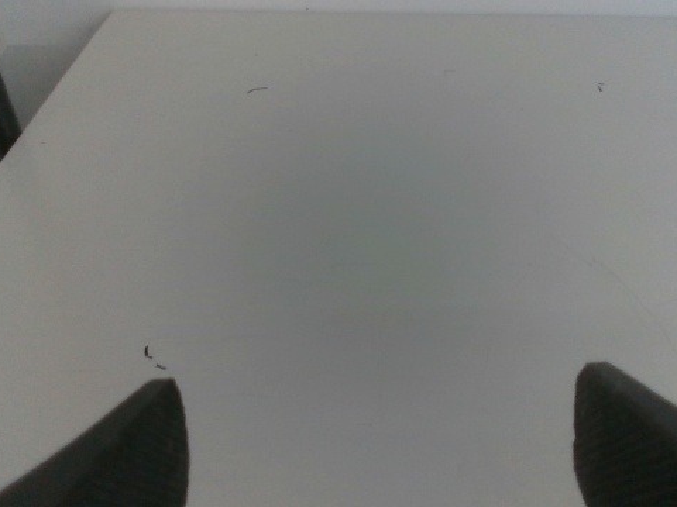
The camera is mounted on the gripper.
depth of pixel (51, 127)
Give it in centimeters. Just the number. 43.5
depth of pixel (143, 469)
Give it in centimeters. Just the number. 9.8
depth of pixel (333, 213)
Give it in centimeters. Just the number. 35.4
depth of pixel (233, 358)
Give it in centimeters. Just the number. 27.7
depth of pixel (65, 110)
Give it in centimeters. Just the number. 45.2
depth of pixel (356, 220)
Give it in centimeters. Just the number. 34.9
